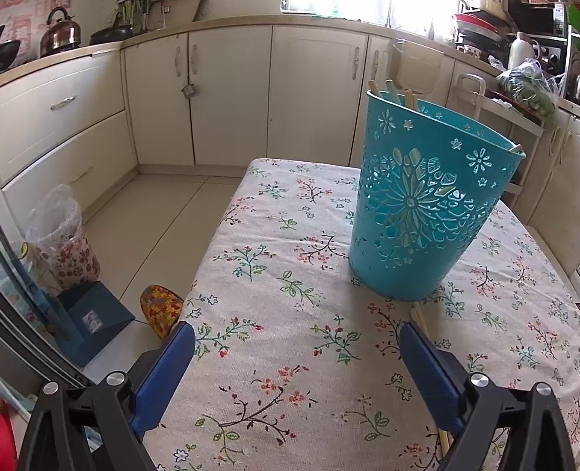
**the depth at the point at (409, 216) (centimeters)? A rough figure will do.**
17 cm

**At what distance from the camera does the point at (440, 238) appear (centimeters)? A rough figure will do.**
17 cm

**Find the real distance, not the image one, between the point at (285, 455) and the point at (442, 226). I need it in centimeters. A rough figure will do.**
18 cm

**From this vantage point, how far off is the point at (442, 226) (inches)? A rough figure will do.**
6 in

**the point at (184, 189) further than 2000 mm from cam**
no

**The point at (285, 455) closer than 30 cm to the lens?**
yes

